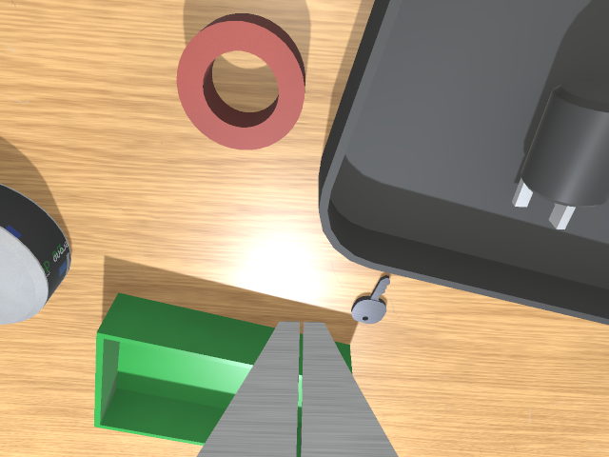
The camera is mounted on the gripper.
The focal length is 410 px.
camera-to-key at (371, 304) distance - 10.5 in
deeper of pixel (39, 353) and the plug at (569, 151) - pixel (39, 353)
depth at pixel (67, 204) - 9.1 in
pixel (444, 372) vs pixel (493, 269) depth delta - 3.0 in
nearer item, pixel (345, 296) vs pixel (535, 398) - pixel (345, 296)
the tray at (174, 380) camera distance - 12.6 in
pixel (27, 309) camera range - 9.1 in
